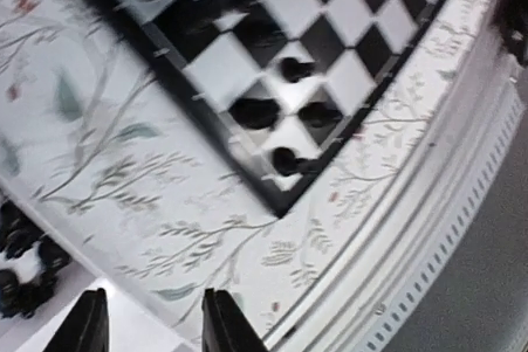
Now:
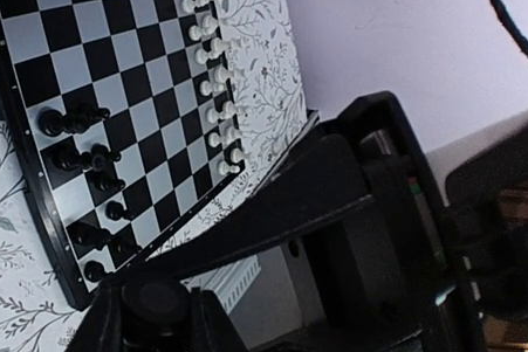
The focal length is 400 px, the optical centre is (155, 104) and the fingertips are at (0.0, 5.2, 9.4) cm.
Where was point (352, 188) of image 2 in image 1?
out of view
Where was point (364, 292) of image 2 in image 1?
out of view
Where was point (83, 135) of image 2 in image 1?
out of view
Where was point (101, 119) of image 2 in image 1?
out of view
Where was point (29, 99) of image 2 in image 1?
out of view
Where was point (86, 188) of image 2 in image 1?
[236, 51]
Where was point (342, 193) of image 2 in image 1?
out of view
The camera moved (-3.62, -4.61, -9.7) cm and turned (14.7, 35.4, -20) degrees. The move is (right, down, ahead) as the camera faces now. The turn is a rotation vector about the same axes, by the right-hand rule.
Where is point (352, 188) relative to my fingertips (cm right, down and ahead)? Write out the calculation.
Same point in image 1: out of view, so can't triangulate
Depth ≈ 9.5 cm
Right of the camera ≈ 5.2 cm
Down from the camera ≈ 2.2 cm
From the fingertips = (right, down, depth) − fingertips = (5.2, 2.2, 9.5) − (0.0, 5.2, 9.4) = (5.2, -3.0, 0.1) cm
If I closed now, would that point be between the fingertips? no
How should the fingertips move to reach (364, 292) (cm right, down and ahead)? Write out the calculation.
Same point in image 1: out of view, so can't triangulate
Depth ≈ 9.8 cm
Right of the camera ≈ 6.2 cm
Down from the camera ≈ 5.6 cm
From the fingertips = (right, down, depth) − fingertips = (6.2, 5.6, 9.8) − (0.0, 5.2, 9.4) = (6.2, 0.4, 0.4) cm
If I closed now, would that point be between the fingertips? no
